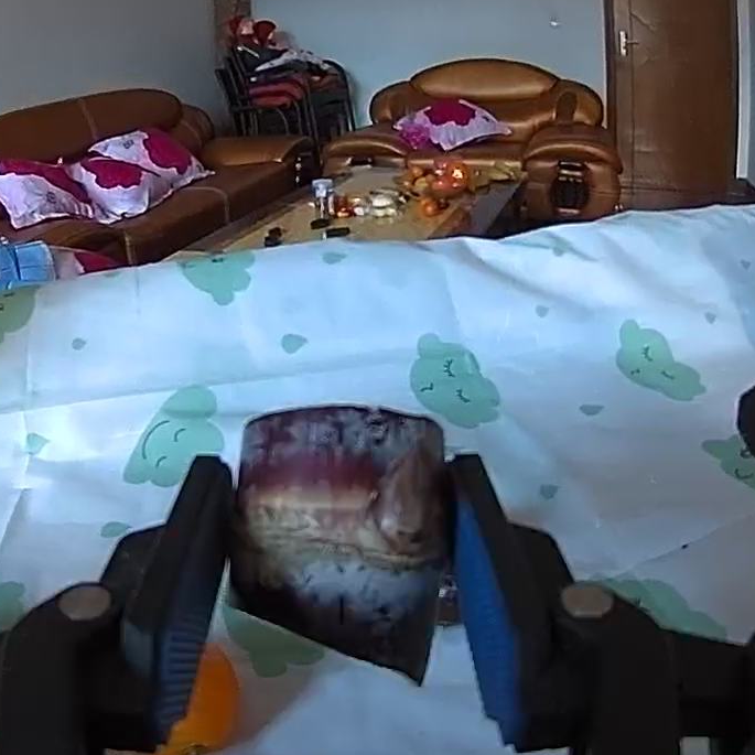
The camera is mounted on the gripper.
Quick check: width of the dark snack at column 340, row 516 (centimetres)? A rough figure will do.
Roughly 3 centimetres.

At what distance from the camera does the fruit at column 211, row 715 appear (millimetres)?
Somewhere near 157 millimetres.

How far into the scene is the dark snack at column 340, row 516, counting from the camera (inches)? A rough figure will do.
Close to 4 inches.

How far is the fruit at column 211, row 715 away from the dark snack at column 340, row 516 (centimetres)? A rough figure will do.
Roughly 11 centimetres in a straight line.

